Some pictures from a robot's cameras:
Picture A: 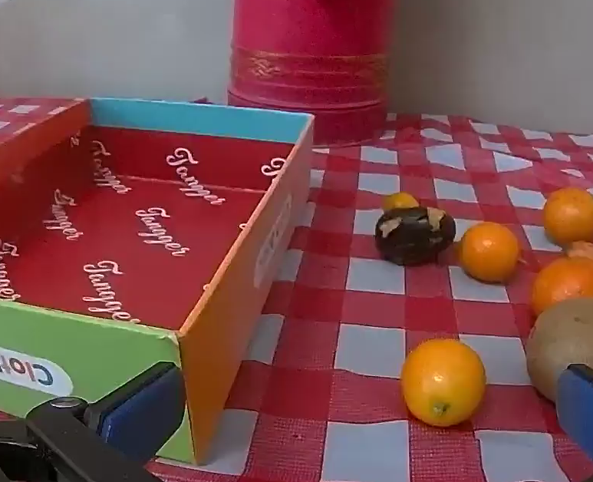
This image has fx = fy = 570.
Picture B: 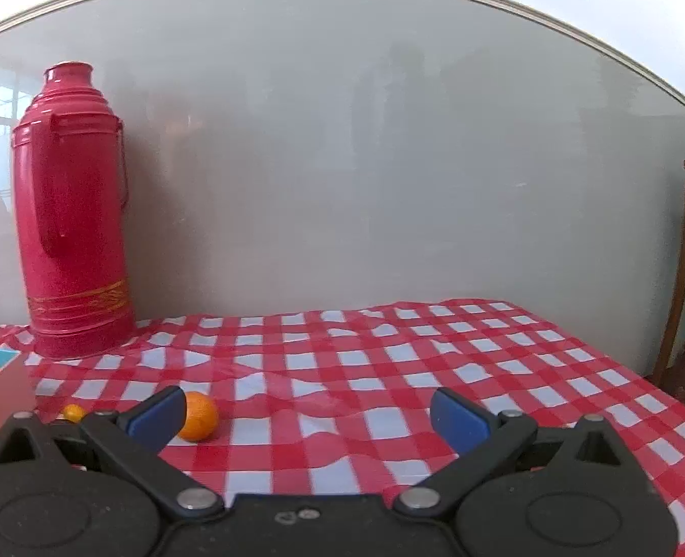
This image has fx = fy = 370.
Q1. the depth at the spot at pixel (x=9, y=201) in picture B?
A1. Approximately 42.4cm.

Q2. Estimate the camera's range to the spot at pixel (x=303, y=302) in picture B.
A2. Around 55.7cm.

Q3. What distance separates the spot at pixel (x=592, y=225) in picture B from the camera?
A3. Depth: 63.8cm.

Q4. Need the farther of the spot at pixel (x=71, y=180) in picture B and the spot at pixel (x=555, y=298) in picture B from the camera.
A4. Farther: the spot at pixel (x=555, y=298) in picture B

